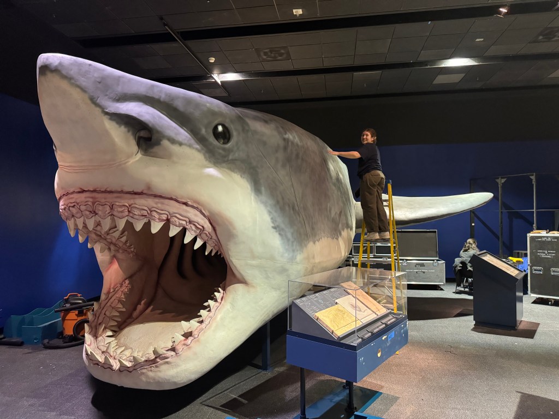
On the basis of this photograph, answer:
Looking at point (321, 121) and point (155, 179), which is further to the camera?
point (321, 121)

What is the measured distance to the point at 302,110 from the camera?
880 centimetres

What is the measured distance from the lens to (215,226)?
177 cm

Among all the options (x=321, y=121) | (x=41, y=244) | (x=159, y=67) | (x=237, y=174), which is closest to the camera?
(x=237, y=174)

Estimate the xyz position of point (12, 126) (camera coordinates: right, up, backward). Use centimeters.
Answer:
(-334, 103, -468)

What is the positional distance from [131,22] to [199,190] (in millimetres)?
5034

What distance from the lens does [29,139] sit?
4.93 meters

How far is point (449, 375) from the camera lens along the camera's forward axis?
302 cm

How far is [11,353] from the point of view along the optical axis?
3855 millimetres

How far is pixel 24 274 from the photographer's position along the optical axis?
15.9 ft

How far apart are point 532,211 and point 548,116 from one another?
220cm

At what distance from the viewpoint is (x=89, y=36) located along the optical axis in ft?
19.3

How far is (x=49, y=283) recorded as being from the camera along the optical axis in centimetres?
527

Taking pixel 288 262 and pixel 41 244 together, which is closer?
pixel 288 262

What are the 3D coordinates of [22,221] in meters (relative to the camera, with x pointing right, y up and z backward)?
(-3.31, -0.16, -4.82)

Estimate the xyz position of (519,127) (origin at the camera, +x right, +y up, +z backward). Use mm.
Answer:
(5228, 1790, -8156)

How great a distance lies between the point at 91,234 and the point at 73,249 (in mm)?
4433

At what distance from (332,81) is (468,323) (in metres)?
5.21

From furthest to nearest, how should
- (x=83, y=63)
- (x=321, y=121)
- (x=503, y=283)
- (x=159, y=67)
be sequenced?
(x=321, y=121) → (x=159, y=67) → (x=503, y=283) → (x=83, y=63)

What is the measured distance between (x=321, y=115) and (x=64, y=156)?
759cm

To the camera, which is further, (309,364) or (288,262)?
(288,262)

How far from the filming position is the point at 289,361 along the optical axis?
1803 millimetres

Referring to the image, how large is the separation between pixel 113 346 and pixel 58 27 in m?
5.53
